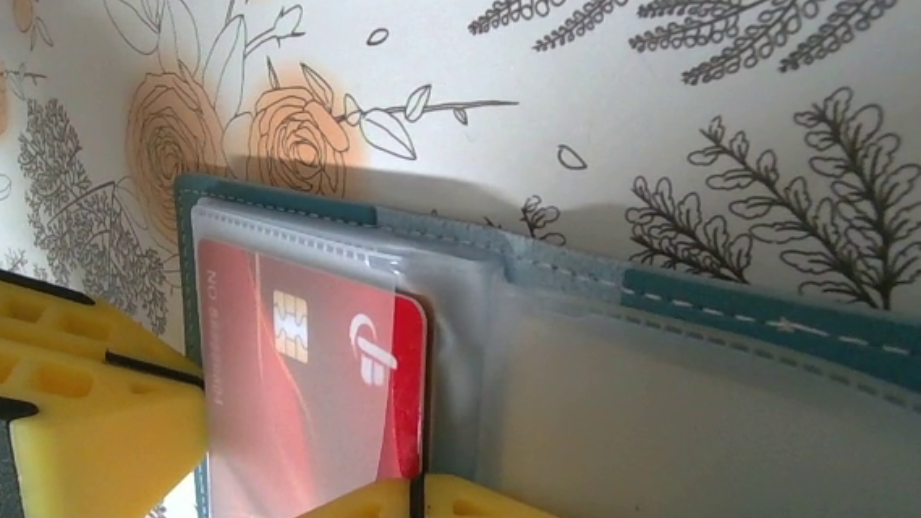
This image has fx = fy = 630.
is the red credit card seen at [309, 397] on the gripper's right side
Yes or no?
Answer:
no
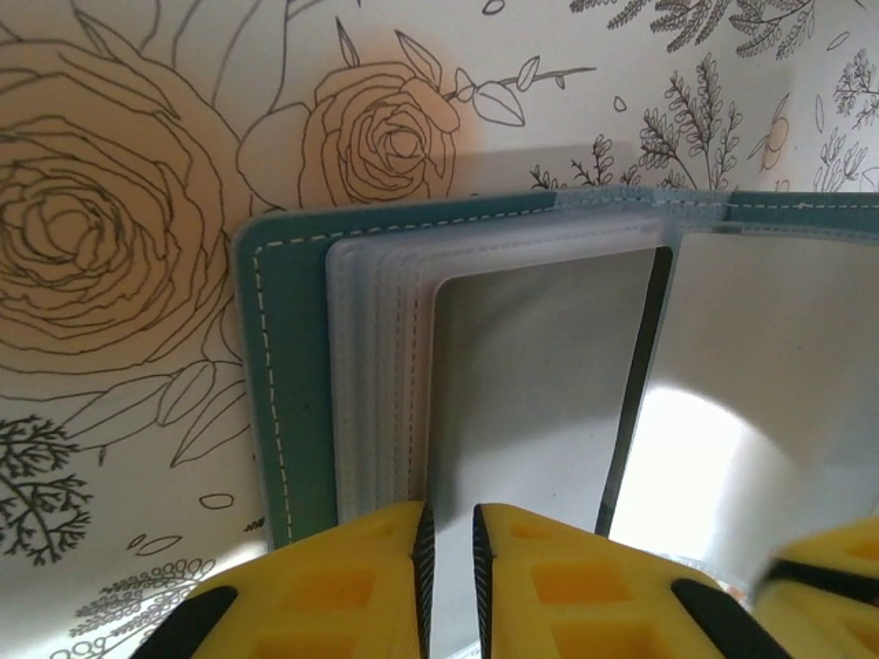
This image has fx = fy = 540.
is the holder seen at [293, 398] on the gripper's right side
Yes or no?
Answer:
no
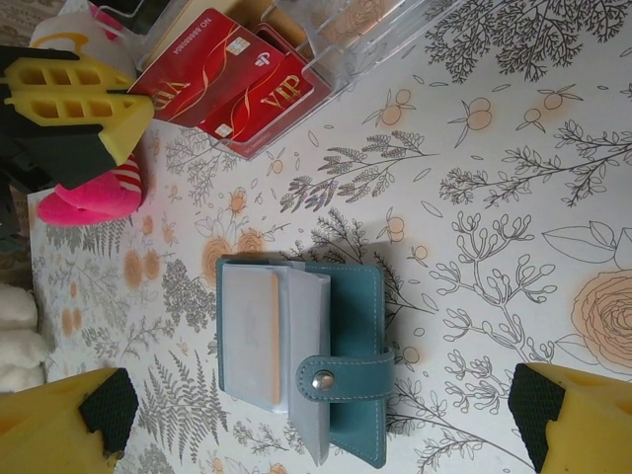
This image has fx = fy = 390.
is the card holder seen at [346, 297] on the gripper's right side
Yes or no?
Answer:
yes
